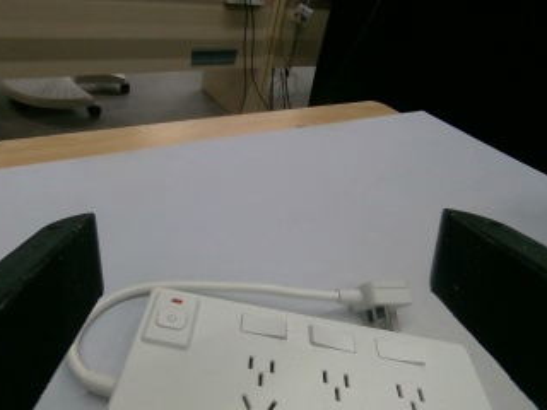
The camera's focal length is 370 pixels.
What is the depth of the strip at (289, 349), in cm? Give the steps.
Actual size: about 21.2 cm
Edges: (132, 349), (464, 349)
Apparent size = 464 - 132 = 332 px
Distance from the camera = focal length * actual size / apparent size = 370 * 21.2 / 332 = 23.6 cm
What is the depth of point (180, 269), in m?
0.299
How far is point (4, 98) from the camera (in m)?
1.843
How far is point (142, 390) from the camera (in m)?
0.195
